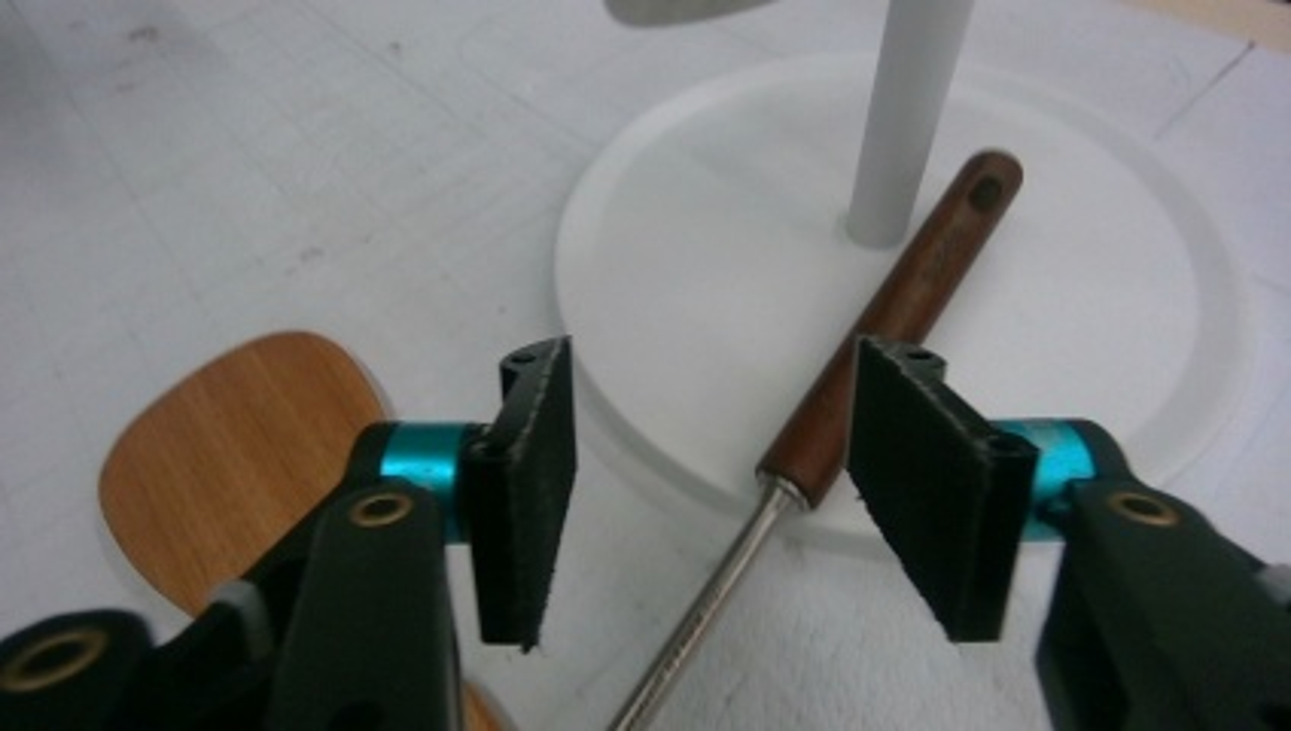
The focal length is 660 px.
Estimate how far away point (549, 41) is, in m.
0.320
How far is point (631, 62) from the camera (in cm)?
30.3
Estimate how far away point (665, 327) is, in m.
0.195
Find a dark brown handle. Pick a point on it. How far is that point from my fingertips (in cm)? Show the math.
Where the fingertips would meet: at (698, 402), depth ≈ 11.2 cm
Dark brown handle: at (805, 455), depth ≈ 15.0 cm
Forward = object depth - fingertip depth = 15.0 - 11.2 = 3.8 cm
Right of the fingertips ≈ 2.7 cm
Down from the fingertips ≈ 1.4 cm
Total distance = sqrt(forward^2 + right^2 + down^2) = sqrt(3.8^2 + 2.7^2 + 1.4^2) = 4.9 cm
